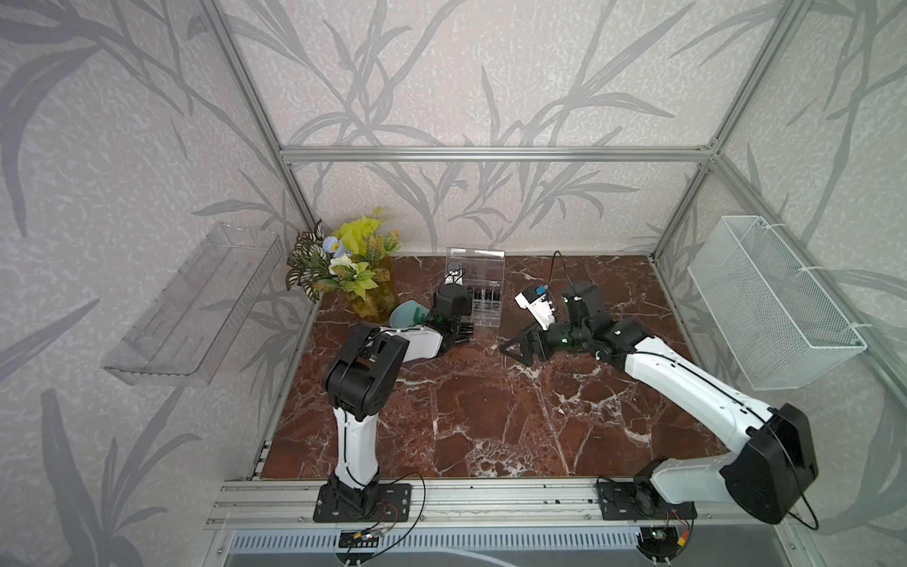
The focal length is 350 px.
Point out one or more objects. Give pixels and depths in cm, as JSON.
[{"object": "clear acrylic lipstick organizer", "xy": [485, 276], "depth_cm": 117.2}, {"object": "aluminium front rail frame", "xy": [509, 523], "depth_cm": 73.7}, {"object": "artificial flower plant vase", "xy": [353, 259], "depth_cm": 90.5}, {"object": "white wire mesh basket", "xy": [786, 335], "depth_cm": 61.8}]
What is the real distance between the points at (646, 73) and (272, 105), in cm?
92.3
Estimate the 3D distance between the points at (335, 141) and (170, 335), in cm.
60.3
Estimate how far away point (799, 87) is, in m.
0.736
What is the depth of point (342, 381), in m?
0.530
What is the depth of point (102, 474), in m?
0.531
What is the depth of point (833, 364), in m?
0.630
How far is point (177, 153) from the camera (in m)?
0.664
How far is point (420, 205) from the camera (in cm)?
111.7
